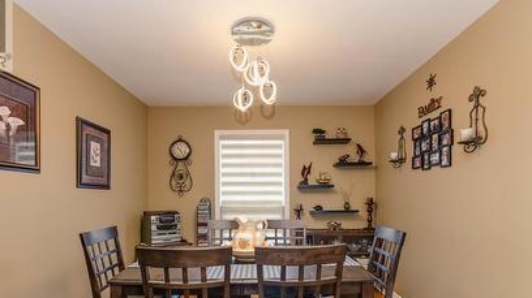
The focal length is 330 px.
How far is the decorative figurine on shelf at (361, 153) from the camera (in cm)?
467.6
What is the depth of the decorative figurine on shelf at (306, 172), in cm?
469.1
